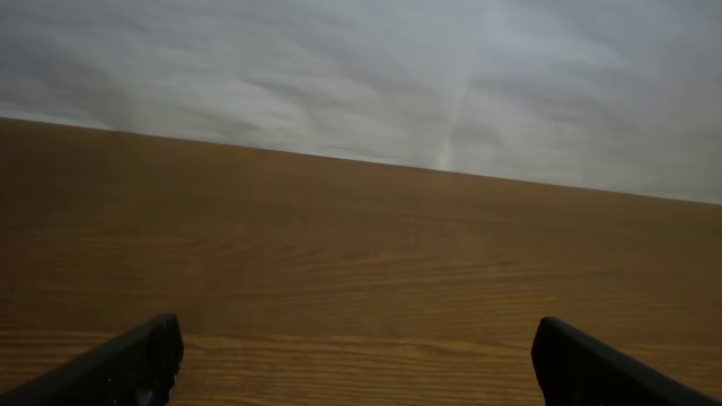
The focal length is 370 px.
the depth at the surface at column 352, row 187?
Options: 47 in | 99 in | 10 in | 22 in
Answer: 22 in
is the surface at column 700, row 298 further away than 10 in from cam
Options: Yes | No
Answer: Yes
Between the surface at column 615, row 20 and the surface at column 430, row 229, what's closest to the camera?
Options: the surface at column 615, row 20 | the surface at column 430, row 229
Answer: the surface at column 430, row 229
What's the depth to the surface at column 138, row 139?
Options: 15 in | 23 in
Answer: 23 in
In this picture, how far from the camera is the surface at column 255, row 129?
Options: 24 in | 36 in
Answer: 24 in
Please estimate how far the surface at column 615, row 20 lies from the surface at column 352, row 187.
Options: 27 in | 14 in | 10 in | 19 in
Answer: 19 in
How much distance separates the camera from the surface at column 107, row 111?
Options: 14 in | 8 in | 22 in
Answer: 22 in
